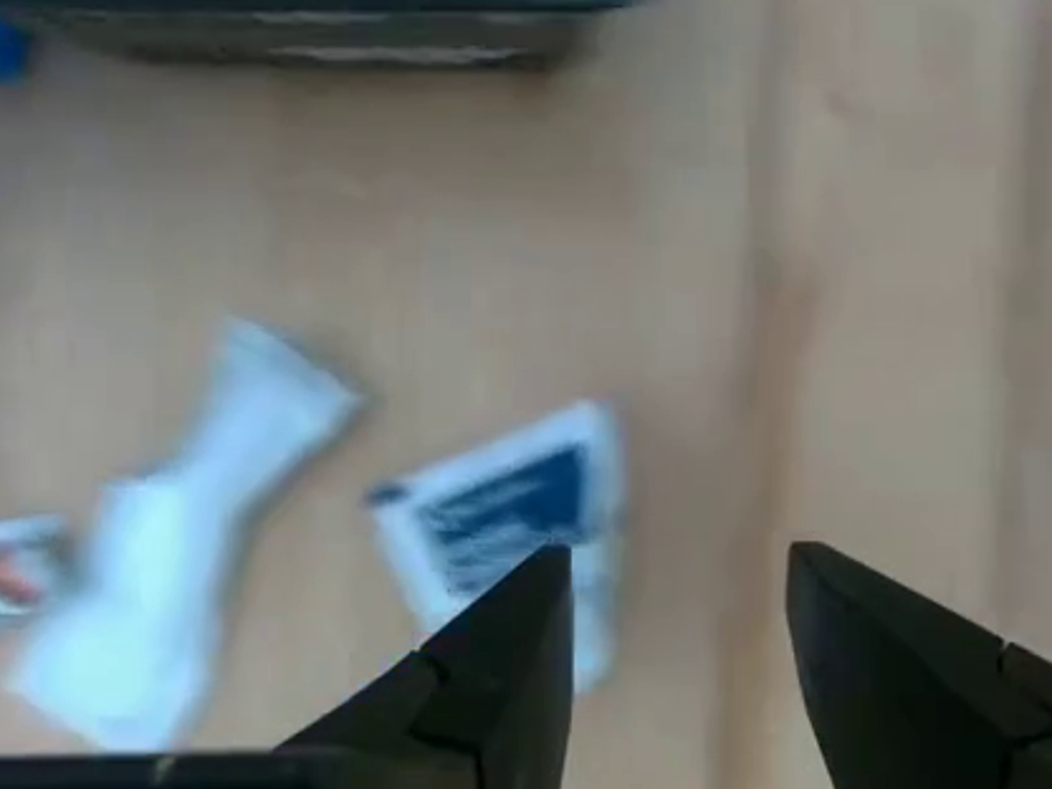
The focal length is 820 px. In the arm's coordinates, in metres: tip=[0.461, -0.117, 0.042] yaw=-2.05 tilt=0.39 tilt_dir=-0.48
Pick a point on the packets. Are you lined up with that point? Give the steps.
Packets: pixel (504, 512)
Where the gripper would land: (654, 538)
Offset right in the image ≈ -0.028 m
Offset up in the image ≈ 0.006 m
Image right, in the arm's axes = (cos(yaw), sin(yaw)) = (cos(-2.05), sin(-2.05)) = (-0.461, -0.887)
Image up, in the arm's axes = (-sin(yaw), cos(yaw)) = (0.887, -0.461)
Move = offset right * image right + offset up * image up = -0.028 * (-0.461, -0.887) + 0.006 * (0.887, -0.461) = (0.018, 0.022) m
New position = tip + move = (0.461, -0.117) + (0.018, 0.022) = (0.479, -0.095) m
Length of the move = sqrt(0.018^2 + 0.022^2) = 0.028 m
Lined up (within 0.02 m)? 0.028 >= 0.02, so no
